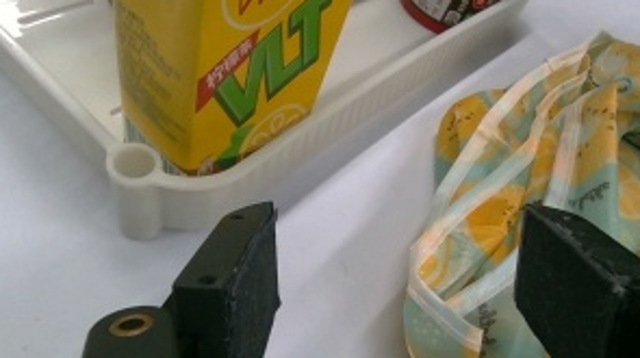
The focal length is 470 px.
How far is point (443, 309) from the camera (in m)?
0.146
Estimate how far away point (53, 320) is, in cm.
15.3
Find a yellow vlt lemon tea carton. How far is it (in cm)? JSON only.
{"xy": [228, 33], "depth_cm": 12.8}
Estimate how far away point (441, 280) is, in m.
0.162
